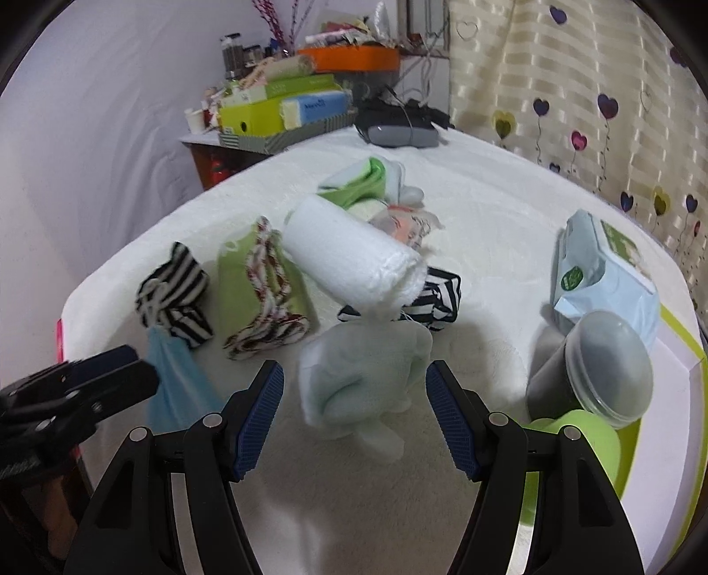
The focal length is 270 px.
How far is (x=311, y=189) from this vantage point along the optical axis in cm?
30.7

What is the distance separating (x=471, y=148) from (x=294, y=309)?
453 millimetres

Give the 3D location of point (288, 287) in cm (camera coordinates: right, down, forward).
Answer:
(-3.8, -0.5, 16.1)

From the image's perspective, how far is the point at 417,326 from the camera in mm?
130

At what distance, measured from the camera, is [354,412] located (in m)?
0.112

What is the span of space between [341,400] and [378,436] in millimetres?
39

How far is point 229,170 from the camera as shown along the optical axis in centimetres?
91.9

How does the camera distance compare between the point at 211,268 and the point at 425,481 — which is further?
the point at 211,268

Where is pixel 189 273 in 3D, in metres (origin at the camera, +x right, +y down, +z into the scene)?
(-0.123, -0.018, 0.179)

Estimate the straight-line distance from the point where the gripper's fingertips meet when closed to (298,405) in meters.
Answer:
0.045

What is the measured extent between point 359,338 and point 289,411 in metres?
0.063

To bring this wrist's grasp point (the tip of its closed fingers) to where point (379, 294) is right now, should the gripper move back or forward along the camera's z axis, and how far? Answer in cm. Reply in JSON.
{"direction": "back", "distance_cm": 1.8}

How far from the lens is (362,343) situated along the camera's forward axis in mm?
124

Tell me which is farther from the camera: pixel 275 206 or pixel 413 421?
pixel 275 206

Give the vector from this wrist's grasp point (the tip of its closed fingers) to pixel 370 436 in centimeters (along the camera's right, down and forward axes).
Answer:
(0.9, 3.8, 0.2)

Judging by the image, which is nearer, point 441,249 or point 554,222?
point 441,249

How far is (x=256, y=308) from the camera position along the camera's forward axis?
0.490 ft

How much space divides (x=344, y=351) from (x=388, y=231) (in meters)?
0.067

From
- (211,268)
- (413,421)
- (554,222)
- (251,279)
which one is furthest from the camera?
(554,222)

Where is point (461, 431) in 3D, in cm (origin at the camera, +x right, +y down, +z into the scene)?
(3.5, 4.3, 7.4)

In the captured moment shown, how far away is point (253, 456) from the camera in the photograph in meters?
0.071

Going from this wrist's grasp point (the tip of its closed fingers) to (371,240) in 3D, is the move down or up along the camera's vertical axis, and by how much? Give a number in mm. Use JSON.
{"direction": "up", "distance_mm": 61}

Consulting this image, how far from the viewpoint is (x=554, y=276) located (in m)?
0.205

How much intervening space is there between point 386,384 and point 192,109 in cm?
114.5

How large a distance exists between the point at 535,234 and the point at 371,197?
19.4 cm

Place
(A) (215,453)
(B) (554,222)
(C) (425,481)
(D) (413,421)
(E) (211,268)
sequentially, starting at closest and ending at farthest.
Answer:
(A) (215,453)
(C) (425,481)
(D) (413,421)
(E) (211,268)
(B) (554,222)

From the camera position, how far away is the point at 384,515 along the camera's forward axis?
0.342ft
